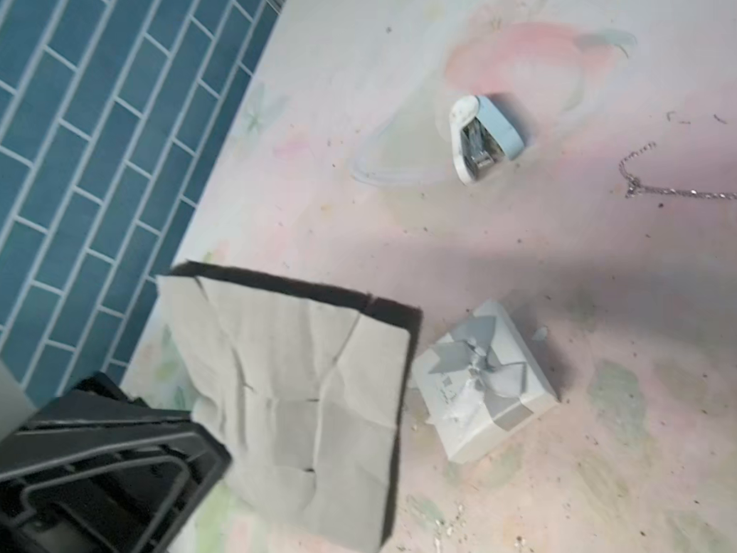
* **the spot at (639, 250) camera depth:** 11.8 in
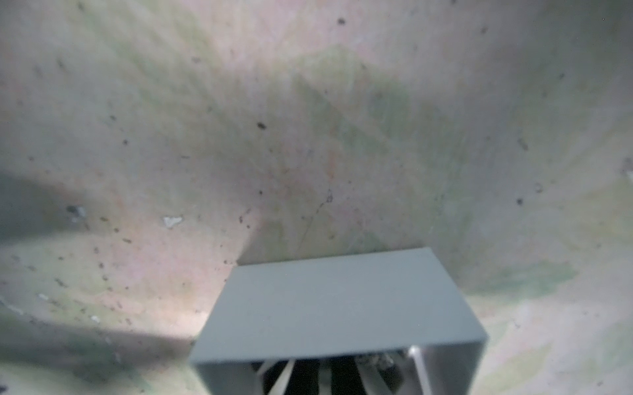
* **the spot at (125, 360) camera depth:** 4.2 in
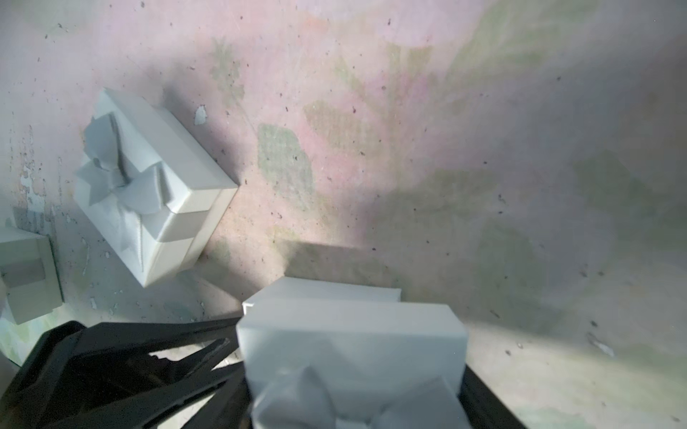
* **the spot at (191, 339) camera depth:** 5.5 in
